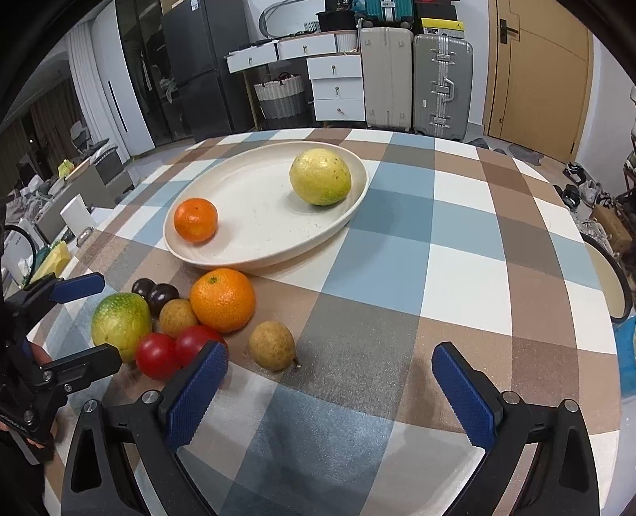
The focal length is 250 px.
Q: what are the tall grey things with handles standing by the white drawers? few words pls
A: Hard-shell suitcases
Q: What distance separates the yellow-green round fruit located at <320, 177> from the camera? Use cm. No need to be exact. Number only.
A: 19
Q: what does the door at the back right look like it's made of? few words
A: Light brown wood
Q: Tell me if point <389, 433> is nearer to the camera than 7 cm. True or false?
A: False
Q: The big speckled green fruit located at <121, 320> closer than 6.1 cm to the lens? True or false?
A: False
Q: does the mandarin located at <195, 219> sit closer to the lens than point <373, 81> does
True or false?
A: True
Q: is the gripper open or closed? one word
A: Open
